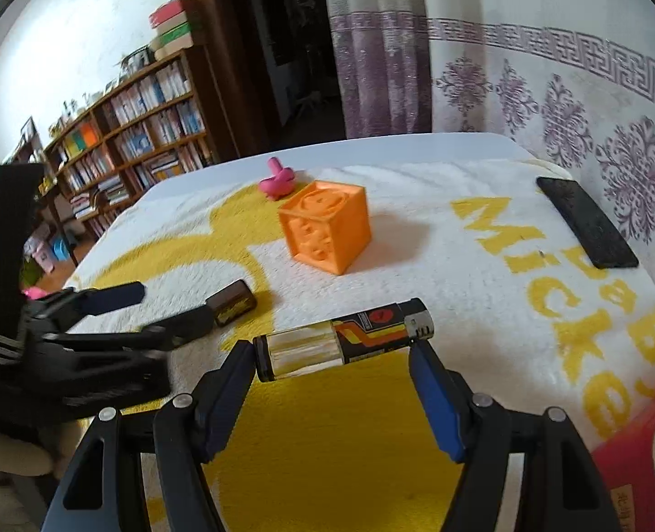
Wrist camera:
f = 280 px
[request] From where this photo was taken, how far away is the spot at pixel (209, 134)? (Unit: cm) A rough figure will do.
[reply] 133 centimetres
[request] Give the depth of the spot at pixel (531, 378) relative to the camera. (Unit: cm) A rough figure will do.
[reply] 12 centimetres
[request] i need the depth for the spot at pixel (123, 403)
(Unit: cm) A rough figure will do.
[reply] 8 centimetres
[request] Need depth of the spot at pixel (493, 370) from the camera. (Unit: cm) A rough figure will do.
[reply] 14 centimetres
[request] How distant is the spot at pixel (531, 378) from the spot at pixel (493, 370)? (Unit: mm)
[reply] 27 millimetres
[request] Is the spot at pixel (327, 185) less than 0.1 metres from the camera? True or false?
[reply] false
